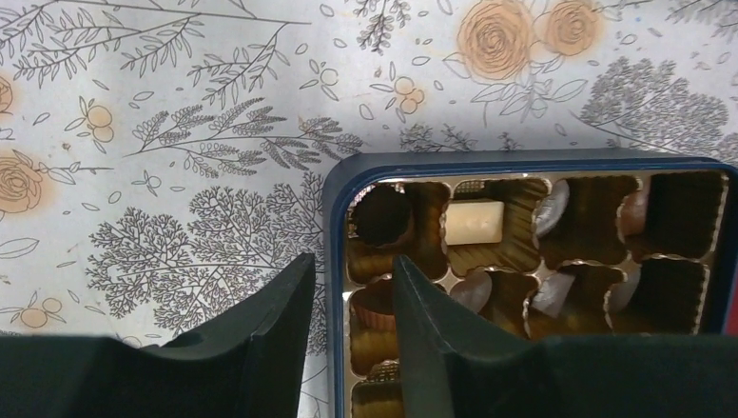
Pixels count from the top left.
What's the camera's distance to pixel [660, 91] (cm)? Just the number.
22.4
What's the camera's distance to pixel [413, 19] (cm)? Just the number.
19.4
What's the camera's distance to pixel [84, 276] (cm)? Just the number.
19.6
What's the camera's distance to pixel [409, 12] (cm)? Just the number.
19.3
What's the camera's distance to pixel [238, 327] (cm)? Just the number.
8.0
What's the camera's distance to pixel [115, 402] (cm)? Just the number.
3.3
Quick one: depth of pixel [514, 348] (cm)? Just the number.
6.9
